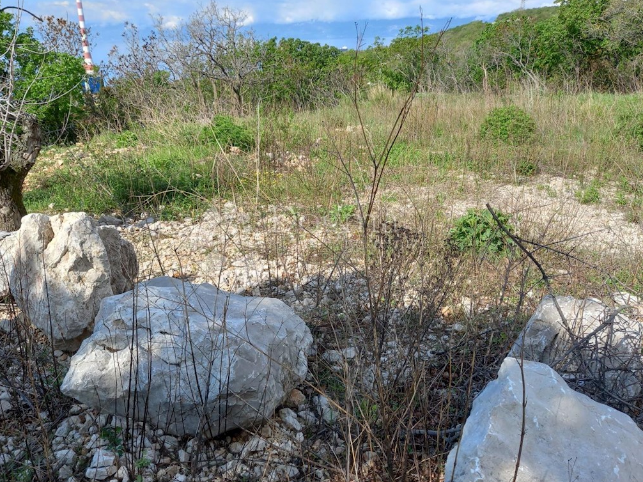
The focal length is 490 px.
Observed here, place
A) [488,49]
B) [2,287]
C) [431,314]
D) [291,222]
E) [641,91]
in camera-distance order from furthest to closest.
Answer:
[488,49]
[641,91]
[291,222]
[2,287]
[431,314]

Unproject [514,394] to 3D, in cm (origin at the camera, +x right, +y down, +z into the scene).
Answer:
(62, 49, 157)

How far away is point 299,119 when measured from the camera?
758cm

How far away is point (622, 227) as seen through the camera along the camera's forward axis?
4632 millimetres

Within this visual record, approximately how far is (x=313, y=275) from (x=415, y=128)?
15.2ft

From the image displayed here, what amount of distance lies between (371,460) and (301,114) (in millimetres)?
6694

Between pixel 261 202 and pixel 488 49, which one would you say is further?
pixel 488 49

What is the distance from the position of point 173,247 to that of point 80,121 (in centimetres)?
552

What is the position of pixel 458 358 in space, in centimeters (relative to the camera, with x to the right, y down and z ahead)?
(75, 64, 270)

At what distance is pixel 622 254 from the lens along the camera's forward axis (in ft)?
12.8

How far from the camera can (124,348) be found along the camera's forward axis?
7.41ft

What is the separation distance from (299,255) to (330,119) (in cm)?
397

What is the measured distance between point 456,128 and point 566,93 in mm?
2457

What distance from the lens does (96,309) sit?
9.48 ft

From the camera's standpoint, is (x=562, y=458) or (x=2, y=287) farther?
(x=2, y=287)

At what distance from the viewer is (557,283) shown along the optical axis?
351cm

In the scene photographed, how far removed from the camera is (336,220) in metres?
4.80

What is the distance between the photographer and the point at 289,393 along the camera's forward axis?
251 cm

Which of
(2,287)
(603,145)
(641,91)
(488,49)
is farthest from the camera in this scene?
(488,49)

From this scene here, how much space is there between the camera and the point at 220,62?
29.1 ft

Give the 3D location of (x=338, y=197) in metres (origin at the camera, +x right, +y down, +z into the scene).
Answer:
(0.18, -0.46, 5.26)

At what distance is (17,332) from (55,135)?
25.9 ft

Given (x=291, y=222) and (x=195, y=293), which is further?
(x=291, y=222)
